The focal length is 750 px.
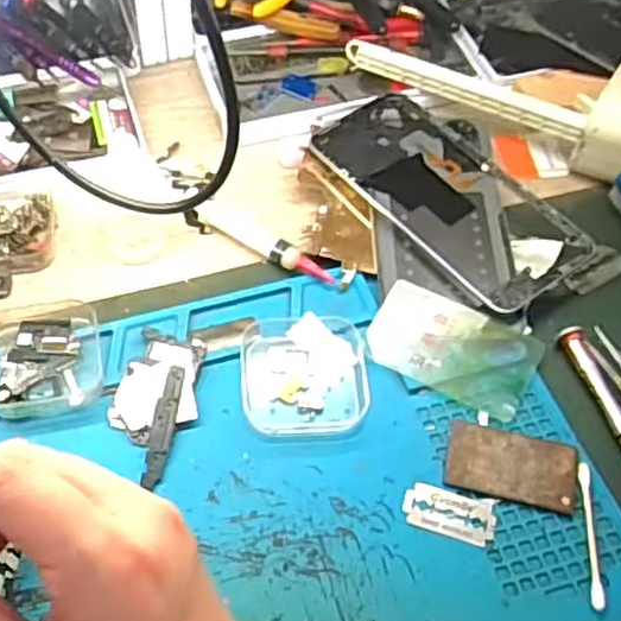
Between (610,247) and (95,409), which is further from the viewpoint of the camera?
(610,247)

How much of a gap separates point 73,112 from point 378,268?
243 mm

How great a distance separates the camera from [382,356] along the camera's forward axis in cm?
41.0

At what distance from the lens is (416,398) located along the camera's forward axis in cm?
40.1

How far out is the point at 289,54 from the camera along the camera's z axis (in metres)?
0.564

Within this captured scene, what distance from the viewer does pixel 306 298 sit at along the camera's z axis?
1.422ft

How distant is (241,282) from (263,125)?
130mm

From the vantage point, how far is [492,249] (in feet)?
1.487

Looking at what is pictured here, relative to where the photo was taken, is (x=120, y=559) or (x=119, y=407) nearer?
(x=120, y=559)

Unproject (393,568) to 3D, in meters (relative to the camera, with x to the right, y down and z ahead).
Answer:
(0.038, 0.119, 0.344)

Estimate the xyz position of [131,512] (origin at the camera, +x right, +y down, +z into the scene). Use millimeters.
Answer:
(-54, 60, 216)

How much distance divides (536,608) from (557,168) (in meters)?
0.291

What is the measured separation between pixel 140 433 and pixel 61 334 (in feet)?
0.251

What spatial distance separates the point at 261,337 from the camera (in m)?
0.409

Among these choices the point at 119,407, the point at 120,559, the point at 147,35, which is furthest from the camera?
the point at 147,35

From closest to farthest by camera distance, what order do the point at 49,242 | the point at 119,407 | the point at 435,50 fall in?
the point at 119,407 → the point at 49,242 → the point at 435,50

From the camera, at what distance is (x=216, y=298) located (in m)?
0.431

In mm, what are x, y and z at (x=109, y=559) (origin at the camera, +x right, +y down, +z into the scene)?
(-55, 68, 195)

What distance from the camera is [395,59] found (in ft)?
1.750

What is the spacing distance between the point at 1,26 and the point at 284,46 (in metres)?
0.199

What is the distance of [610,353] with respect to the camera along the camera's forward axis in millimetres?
416

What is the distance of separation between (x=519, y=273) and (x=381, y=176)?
10.2 cm

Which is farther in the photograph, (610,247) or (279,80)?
(279,80)
